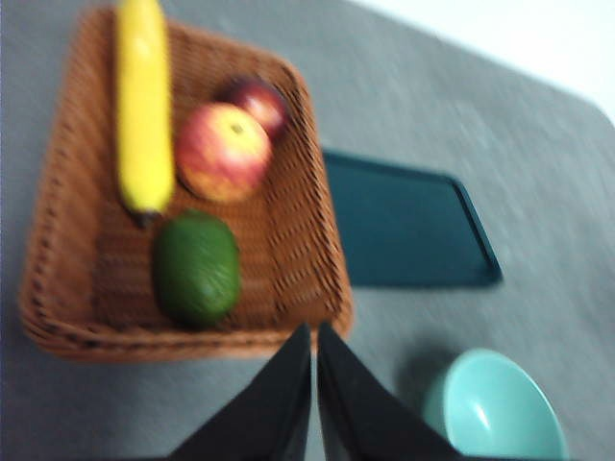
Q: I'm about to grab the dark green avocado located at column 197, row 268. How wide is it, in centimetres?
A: ~5.6 cm.
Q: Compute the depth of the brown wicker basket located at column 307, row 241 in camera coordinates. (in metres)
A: ~0.344 m.
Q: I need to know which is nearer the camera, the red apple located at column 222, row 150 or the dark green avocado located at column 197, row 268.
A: The dark green avocado.
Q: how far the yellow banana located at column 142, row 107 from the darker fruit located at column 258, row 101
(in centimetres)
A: ~8.9 cm.
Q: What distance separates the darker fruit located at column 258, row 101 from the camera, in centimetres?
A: ~35.8 cm.
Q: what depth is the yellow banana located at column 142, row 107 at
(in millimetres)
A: ~321 mm.
